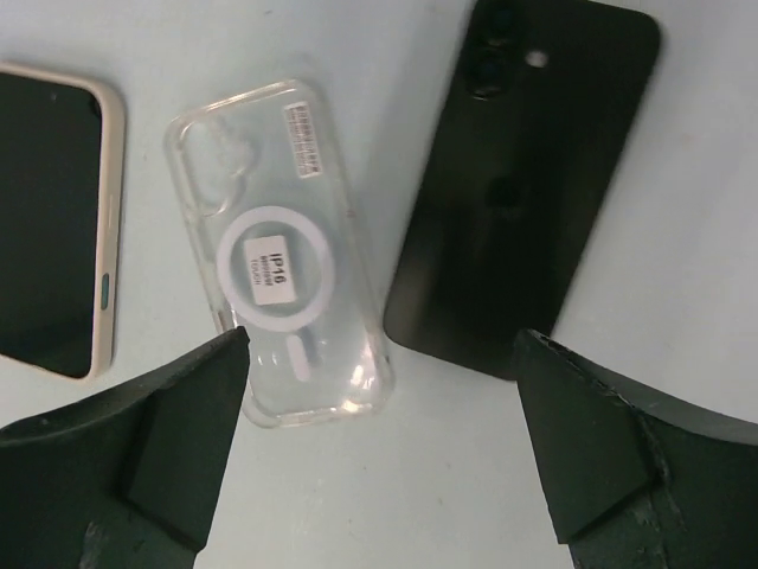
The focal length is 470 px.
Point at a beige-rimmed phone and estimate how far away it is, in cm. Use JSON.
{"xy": [62, 119], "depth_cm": 21.0}
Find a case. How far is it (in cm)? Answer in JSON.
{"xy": [254, 157], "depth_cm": 20.5}
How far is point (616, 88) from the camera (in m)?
0.166
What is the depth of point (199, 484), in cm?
11.1
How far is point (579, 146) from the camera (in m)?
0.173
